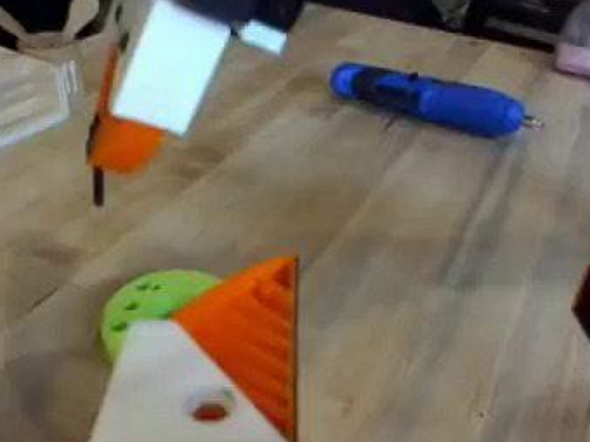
A ruler laid along the blue screwdriver seen at (476, 110) would read about 0.239 m.
A grasp on the blue screwdriver seen at (476, 110) requires a jaw opening of about 0.045 m.
